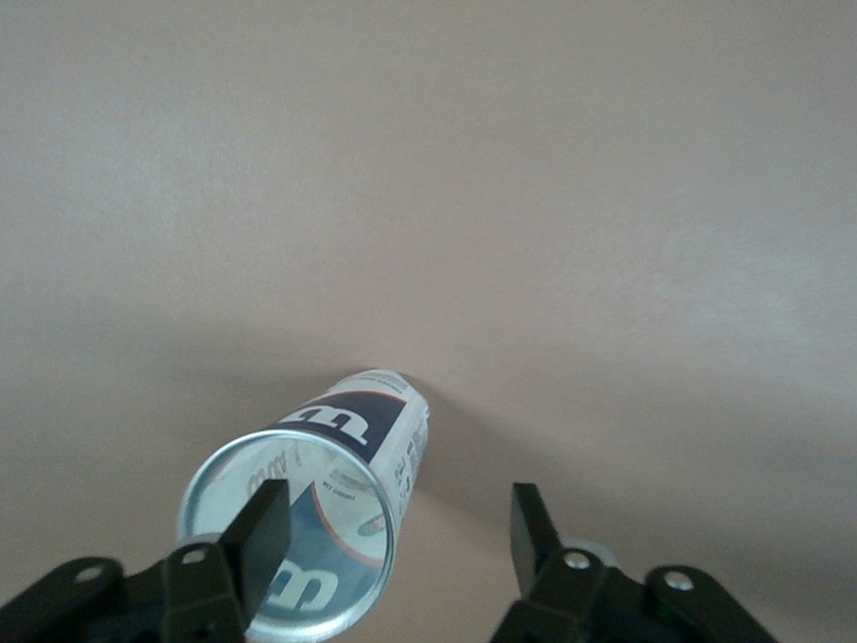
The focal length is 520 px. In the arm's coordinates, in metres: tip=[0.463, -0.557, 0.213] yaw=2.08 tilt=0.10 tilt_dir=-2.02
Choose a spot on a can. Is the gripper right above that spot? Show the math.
Can: at (346, 452)
Spot straight below the gripper: (436, 410)
Error right in the picture ≈ -0.022 m
Error up in the picture ≈ 0.017 m (as if seen from straight overhead; perspective puts the point's pixel below the landing spot)
Picture right, in the arm's axes = (cos(yaw), sin(yaw)) = (cos(2.08), sin(2.08)) = (-0.487, 0.873)
Picture up, in the arm's axes = (-sin(yaw), cos(yaw)) = (-0.873, -0.487)
Move = error right × picture right + error up × picture up = -0.022 × (-0.487, 0.873) + 0.017 × (-0.873, -0.487) = (-0.004, -0.027) m
Goal = tip + move = (0.463, -0.557) + (-0.004, -0.027) = (0.459, -0.584) m
Length of the move = √((-0.004)² + (-0.027)²) = 0.027 m
Lined up (within 0.02 m)? 0.027 ≥ 0.02, so no
